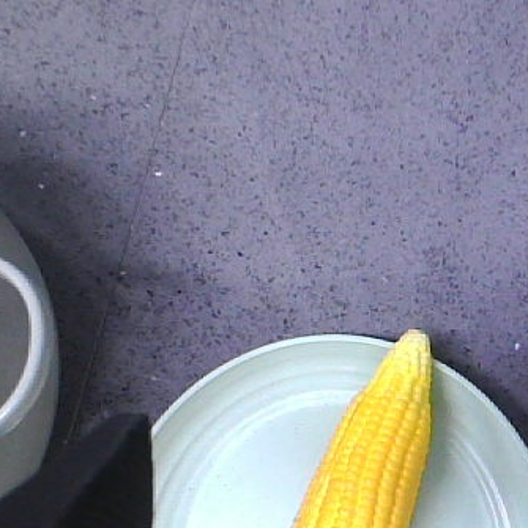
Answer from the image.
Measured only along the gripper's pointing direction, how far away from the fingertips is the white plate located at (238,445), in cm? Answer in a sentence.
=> The forward offset of the white plate located at (238,445) from the gripper's fingertips along the approach axis is 21.4 centimeters.
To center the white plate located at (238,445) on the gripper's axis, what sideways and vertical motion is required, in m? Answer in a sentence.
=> Aligning the claw with the white plate located at (238,445) in the gripper's frame takes 0.059 meters to the left and 0.135 meters down.
